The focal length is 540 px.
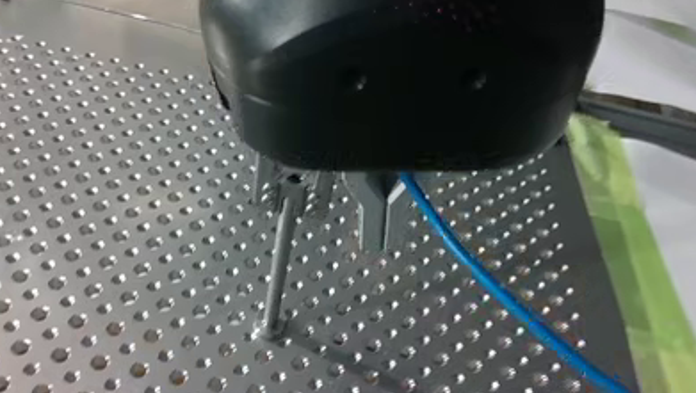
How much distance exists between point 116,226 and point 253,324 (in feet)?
0.353

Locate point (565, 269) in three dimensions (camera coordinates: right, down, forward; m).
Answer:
(0.153, 0.051, 0.382)

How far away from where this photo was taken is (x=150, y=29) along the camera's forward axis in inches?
18.90

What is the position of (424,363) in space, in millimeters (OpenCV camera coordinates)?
(44, 96, 309)

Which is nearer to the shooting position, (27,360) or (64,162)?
(27,360)

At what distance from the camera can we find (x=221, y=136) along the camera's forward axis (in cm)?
40.6

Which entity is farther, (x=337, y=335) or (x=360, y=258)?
(x=360, y=258)

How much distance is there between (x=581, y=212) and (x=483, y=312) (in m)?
0.141

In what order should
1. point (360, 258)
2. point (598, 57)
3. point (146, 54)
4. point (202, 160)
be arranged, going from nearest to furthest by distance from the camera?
point (360, 258), point (202, 160), point (146, 54), point (598, 57)

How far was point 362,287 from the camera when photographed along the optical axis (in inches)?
13.22

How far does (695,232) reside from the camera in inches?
17.10

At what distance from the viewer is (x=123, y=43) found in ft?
1.508

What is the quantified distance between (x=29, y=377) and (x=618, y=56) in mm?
636

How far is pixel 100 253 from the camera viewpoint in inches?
12.49

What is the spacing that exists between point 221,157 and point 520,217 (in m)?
0.226

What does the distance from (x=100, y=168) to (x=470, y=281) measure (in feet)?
0.845

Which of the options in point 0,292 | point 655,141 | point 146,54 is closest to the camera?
point 0,292

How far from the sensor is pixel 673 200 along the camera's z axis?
0.457 m

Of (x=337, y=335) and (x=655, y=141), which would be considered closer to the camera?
(x=337, y=335)

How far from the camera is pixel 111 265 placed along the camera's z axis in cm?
31.7

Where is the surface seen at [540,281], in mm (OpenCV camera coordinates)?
(131, 58, 368)

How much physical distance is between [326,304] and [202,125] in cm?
17.7

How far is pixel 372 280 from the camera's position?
13.45 inches
